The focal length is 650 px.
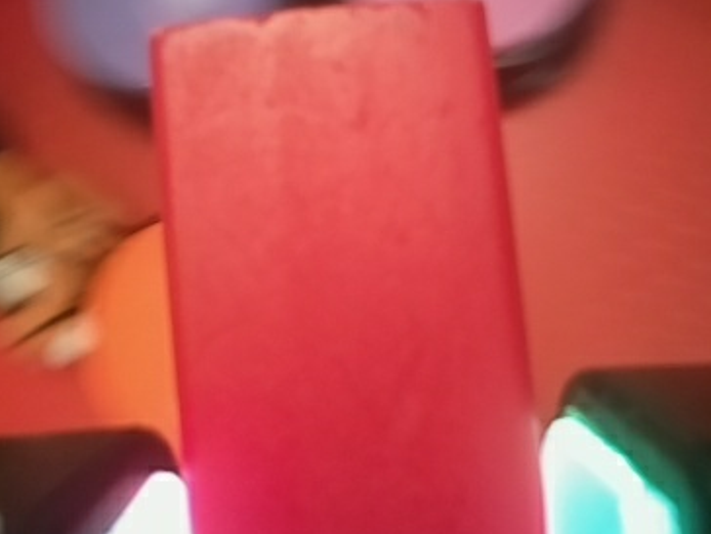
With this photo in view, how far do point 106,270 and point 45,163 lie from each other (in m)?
0.061

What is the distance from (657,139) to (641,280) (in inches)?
1.72

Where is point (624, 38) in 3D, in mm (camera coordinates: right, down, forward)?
(84, -71, 195)

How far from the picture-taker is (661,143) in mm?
193

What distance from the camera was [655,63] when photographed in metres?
0.194

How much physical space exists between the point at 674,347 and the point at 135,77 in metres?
0.180

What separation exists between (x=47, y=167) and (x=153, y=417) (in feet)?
0.323

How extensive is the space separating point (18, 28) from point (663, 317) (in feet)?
0.784

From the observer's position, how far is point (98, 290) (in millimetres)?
188

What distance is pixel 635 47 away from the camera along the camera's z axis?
19.4 centimetres

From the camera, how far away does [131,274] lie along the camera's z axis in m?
0.185

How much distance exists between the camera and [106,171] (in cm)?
21.8

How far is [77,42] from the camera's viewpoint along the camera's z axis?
0.192 meters

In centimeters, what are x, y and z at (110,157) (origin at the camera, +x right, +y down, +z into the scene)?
(-8.4, -3.7, 21.8)

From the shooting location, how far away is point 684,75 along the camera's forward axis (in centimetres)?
19.2

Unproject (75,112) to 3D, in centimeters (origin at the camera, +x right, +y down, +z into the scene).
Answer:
(-9.7, -5.3, 22.0)

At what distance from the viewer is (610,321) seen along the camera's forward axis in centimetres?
19.4

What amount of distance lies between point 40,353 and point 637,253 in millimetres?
188
